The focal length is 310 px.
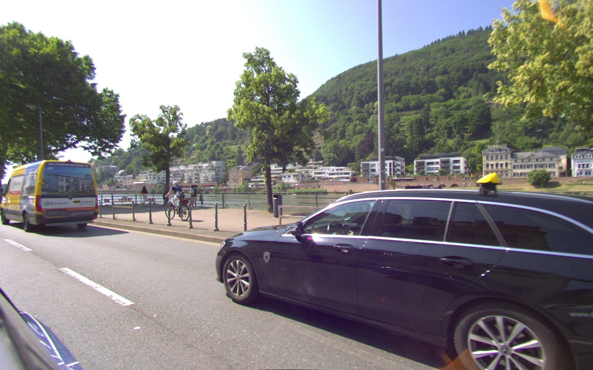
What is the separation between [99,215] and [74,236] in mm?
1620

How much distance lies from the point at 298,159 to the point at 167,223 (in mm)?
6955

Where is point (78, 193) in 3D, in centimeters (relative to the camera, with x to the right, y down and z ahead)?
(-780, 34, 1127)

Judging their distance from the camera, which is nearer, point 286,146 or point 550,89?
point 550,89

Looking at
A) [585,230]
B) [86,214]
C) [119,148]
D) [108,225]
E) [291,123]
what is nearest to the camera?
[585,230]

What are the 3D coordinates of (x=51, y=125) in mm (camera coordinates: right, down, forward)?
(-19105, -4479, 24471)

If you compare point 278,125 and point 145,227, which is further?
point 278,125

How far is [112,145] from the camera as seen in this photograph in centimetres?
3029

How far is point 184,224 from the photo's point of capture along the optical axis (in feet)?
39.7

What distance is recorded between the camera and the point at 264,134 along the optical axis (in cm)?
1337

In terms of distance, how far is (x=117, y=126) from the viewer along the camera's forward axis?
98.2 feet

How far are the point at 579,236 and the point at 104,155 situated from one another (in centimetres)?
3196

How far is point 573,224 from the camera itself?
2.22 metres

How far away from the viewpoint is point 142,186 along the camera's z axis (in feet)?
81.6

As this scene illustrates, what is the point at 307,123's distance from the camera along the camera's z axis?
1484 centimetres

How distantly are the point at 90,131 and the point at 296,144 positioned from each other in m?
21.2

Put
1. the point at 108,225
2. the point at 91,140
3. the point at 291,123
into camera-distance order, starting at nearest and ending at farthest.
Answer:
the point at 108,225, the point at 291,123, the point at 91,140

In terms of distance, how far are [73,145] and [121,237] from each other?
69.4ft

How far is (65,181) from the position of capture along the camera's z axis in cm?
1097

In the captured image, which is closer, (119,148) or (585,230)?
(585,230)

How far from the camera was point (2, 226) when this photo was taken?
1399 cm

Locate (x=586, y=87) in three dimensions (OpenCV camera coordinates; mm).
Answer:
(6611, -2115, 6903)

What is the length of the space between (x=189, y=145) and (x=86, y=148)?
32.0 feet
